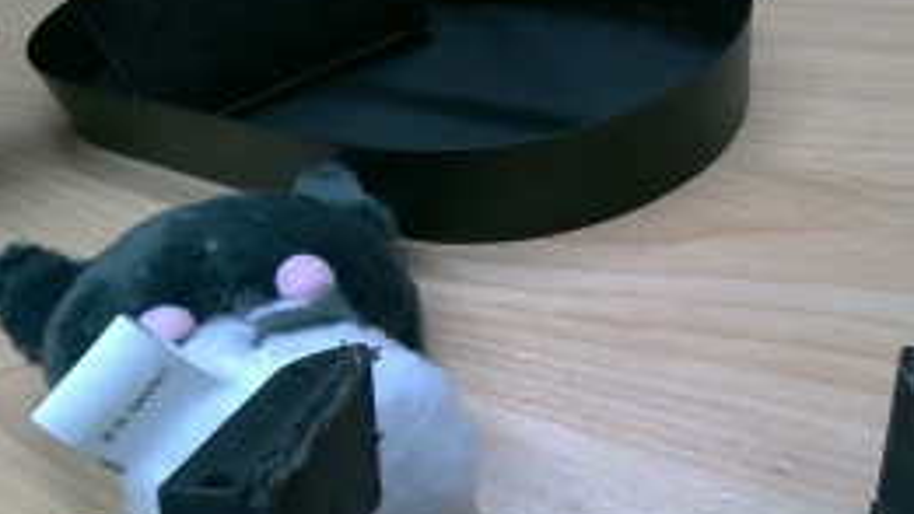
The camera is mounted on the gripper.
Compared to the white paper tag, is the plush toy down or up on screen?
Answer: Up
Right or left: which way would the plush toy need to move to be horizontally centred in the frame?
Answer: Right
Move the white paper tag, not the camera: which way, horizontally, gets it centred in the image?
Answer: Right
